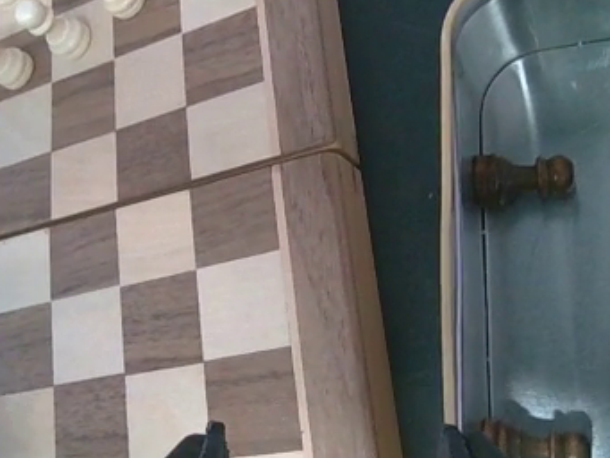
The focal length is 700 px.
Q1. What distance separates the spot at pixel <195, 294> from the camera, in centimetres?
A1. 23 cm

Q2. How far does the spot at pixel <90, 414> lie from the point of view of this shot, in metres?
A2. 0.23 m

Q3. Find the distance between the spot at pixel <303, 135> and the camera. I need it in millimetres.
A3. 223 mm

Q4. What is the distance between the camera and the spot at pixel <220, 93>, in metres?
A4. 0.24 m

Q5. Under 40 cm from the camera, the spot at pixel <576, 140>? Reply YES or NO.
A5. YES

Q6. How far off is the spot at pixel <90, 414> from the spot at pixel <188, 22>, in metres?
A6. 0.14 m

